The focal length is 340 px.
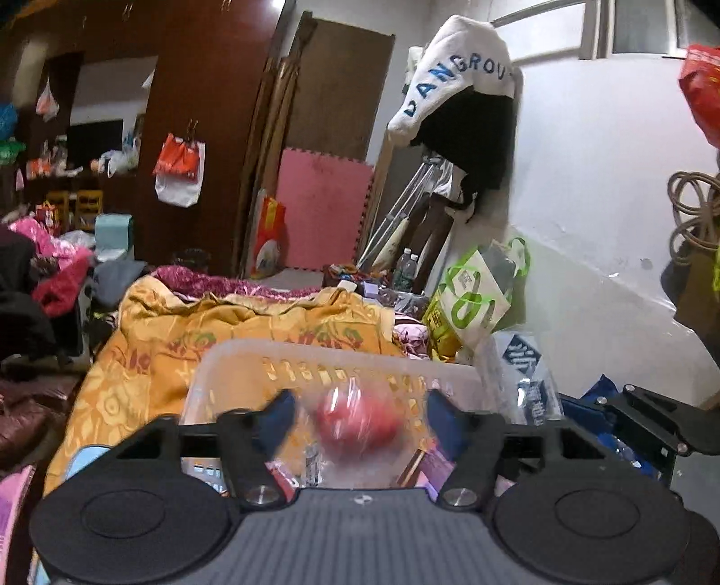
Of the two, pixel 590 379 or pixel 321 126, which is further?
pixel 321 126

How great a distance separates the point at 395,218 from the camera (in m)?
1.743

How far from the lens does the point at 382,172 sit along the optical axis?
8.426ft

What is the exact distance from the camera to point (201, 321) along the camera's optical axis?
92.0 centimetres

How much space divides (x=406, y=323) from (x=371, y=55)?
2.347 m

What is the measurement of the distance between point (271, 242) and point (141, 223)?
3.250ft

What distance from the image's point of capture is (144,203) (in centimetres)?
185.6

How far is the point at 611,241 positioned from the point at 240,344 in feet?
2.868

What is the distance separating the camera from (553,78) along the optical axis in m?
0.807

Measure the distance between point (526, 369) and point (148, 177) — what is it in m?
2.426

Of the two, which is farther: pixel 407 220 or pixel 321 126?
pixel 321 126

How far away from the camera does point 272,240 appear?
238.5 cm

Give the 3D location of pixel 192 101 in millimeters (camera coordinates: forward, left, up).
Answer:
(1624, 1077, 1402)

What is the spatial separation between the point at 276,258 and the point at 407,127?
1754 millimetres

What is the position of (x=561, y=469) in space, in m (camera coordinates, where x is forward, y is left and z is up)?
(0.061, -0.045, -0.034)

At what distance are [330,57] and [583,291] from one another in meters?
2.509

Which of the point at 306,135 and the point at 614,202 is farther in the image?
the point at 306,135

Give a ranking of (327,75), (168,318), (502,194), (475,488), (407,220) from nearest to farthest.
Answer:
(475,488) → (168,318) → (502,194) → (407,220) → (327,75)

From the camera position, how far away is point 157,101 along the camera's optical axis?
155.3 centimetres

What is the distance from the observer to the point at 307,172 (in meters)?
2.397

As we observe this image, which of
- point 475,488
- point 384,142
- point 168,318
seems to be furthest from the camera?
point 384,142

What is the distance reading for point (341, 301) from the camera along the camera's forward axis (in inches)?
46.36

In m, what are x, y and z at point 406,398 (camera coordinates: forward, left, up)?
(0.316, -0.045, -0.075)
